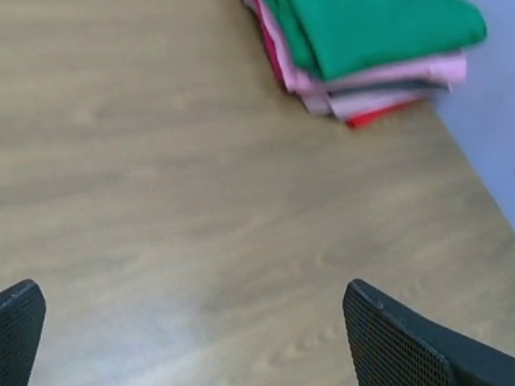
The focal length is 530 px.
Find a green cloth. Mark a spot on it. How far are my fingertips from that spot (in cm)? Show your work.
Where the fingertips would meet: at (189, 292), depth ≈ 14.9 cm
Green cloth: at (349, 14), depth ≈ 63.8 cm
Forward = object depth - fingertip depth = 63.8 - 14.9 = 48.9 cm
Right of the fingertips ≈ 17.1 cm
Down from the fingertips ≈ -27.3 cm
Straight-line distance = √(forward² + right² + down²) = √(48.9² + 17.1² + (-27.3)²) = 58.6 cm
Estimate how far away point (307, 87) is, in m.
0.638
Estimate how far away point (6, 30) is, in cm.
51.4
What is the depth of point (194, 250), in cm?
49.2
